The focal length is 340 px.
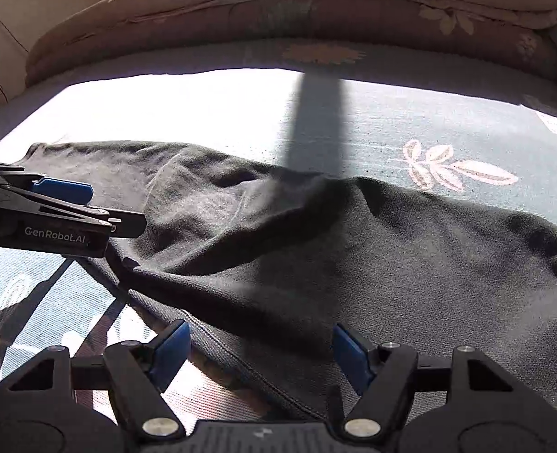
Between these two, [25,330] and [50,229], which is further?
[25,330]

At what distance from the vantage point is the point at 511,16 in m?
0.50

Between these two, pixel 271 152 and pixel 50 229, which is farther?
pixel 271 152

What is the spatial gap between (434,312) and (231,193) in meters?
0.17

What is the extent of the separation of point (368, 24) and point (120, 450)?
0.75m

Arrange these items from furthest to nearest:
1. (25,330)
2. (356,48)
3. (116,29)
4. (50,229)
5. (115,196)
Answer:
1. (116,29)
2. (356,48)
3. (115,196)
4. (25,330)
5. (50,229)

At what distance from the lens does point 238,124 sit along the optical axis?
339mm

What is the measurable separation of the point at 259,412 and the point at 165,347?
0.07m

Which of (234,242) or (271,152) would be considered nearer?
(234,242)

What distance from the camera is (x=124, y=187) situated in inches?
11.04

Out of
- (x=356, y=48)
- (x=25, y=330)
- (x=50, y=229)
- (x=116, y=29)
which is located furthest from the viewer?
(x=116, y=29)

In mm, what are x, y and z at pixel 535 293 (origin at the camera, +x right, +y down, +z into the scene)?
(156, 37, 163)

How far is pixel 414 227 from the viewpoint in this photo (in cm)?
21.5

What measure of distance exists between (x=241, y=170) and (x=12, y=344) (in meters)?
0.22

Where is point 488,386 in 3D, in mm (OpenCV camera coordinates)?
(52, 38, 66)

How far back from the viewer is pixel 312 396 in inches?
5.44

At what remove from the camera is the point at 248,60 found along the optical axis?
50.8cm

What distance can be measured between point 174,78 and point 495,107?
457 millimetres

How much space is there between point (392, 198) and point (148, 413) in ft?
0.71

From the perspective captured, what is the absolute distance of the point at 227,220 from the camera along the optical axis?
236mm

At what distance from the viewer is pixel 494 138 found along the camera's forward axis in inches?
11.55

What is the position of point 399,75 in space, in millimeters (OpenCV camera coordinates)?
(165, -206, 417)

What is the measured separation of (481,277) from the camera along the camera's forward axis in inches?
7.05
